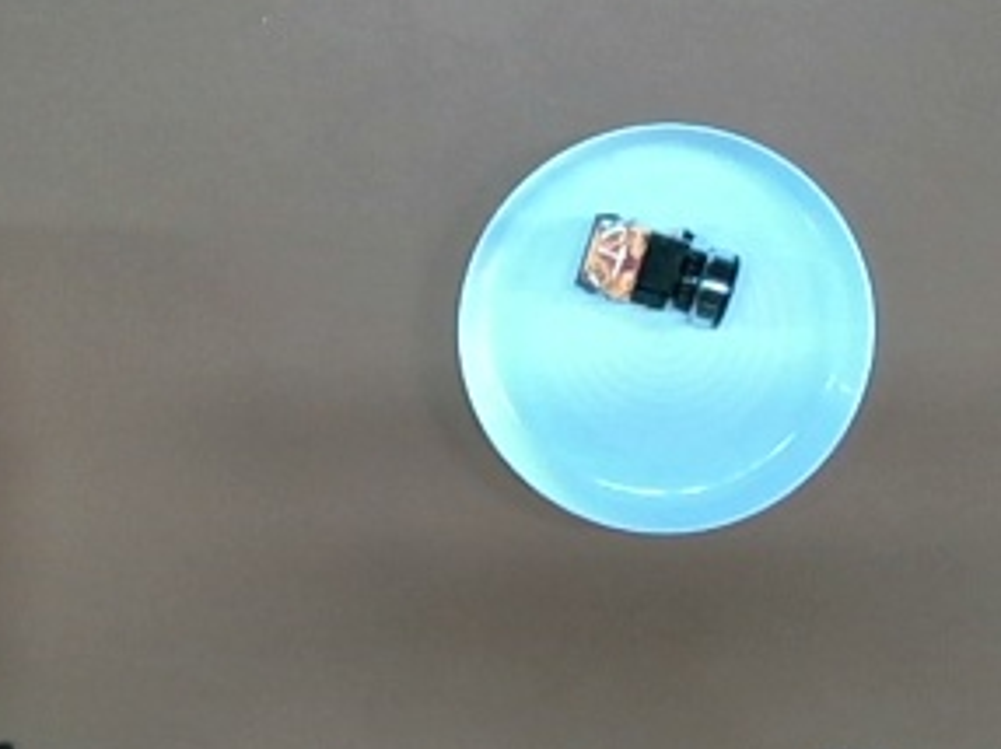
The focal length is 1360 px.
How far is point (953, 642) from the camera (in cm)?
63.8
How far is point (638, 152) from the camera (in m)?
0.605
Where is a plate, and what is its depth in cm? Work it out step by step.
Location: (656, 421)
Edges: (520, 475), (812, 183)
Apparent span = √((812 - 520)² + (475 - 183)²) = 413 px
Physical span ≈ 18.6 cm
Distance = focal length · physical span / apparent span = 1360 · 18.6 / 413 = 61.2 cm
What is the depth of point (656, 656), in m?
0.643
